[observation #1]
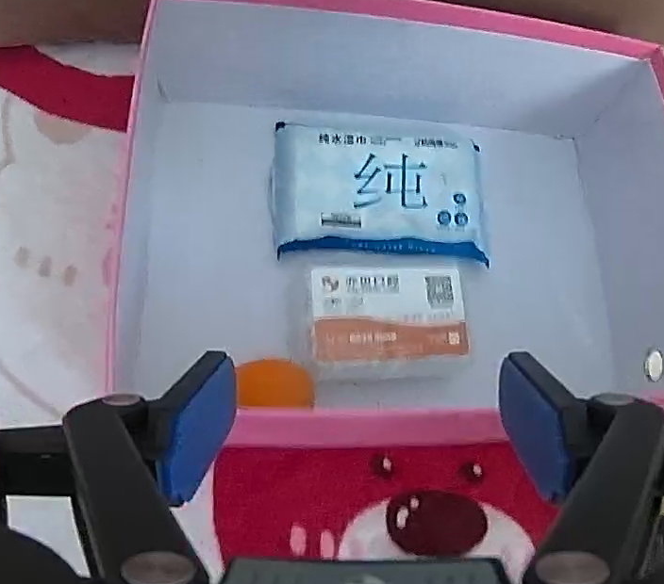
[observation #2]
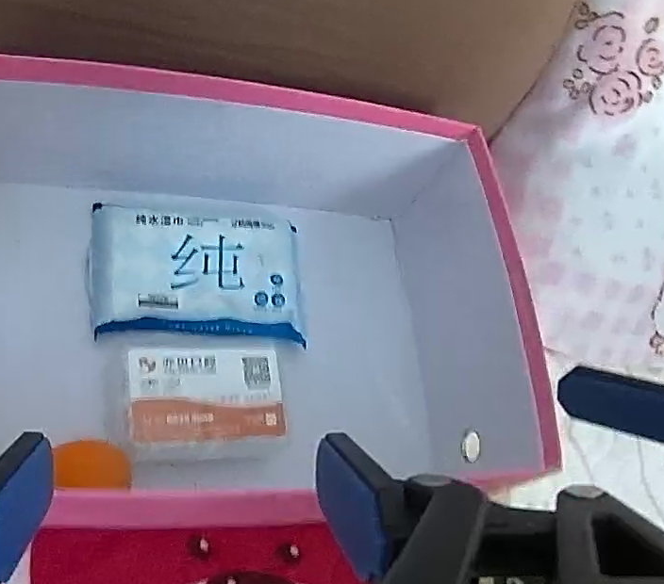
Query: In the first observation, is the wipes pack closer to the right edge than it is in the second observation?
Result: yes
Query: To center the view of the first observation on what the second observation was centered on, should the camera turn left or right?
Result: right
